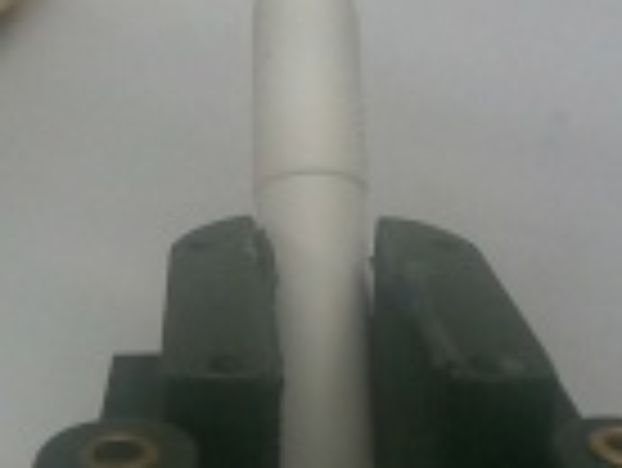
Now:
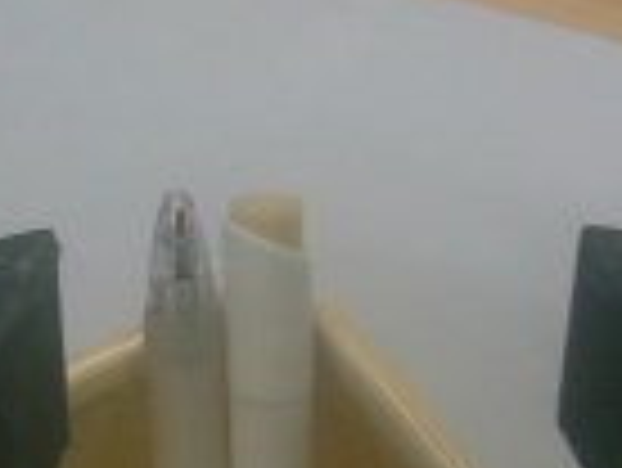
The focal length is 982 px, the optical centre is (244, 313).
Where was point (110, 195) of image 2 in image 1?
out of view
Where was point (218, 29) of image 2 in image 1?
out of view
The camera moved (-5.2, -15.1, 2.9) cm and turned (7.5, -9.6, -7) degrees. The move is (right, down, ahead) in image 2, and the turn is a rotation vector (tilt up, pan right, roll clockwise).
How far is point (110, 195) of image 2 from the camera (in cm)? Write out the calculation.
Same point in image 1: out of view, so can't triangulate
Depth ≈ 31.9 cm
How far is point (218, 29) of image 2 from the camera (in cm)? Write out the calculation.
Same point in image 1: out of view, so can't triangulate
Depth ≈ 36.0 cm
